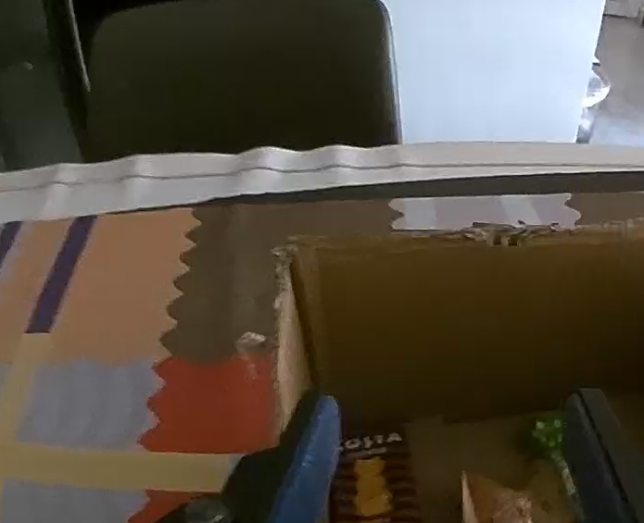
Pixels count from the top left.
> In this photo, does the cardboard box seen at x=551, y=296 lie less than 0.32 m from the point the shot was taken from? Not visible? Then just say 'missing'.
Yes
